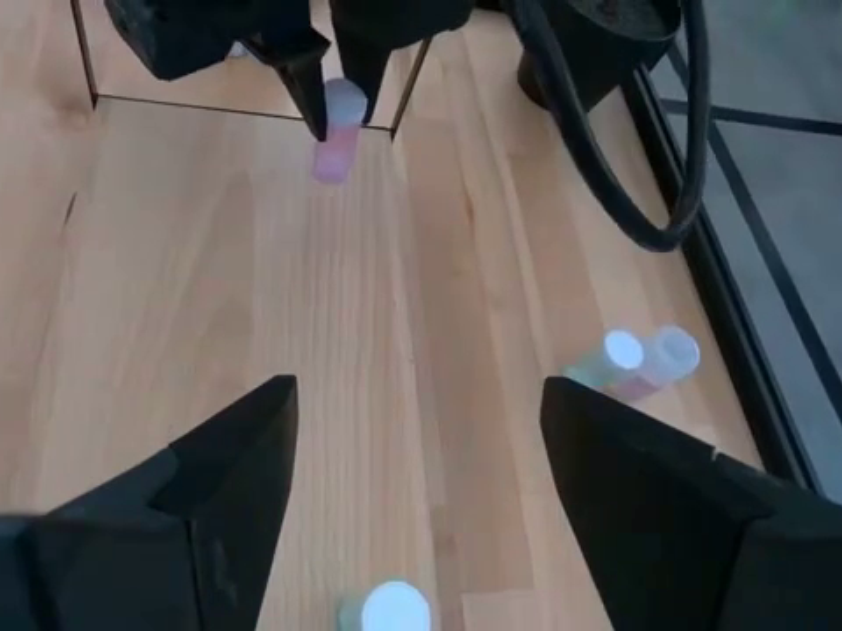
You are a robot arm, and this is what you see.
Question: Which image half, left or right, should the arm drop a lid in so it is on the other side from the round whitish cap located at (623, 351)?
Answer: left

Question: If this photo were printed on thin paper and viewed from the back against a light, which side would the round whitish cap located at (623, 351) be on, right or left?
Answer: left

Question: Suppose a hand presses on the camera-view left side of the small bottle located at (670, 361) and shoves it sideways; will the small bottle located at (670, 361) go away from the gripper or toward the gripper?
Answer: away from the gripper

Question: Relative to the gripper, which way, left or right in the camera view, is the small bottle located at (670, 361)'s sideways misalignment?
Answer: right

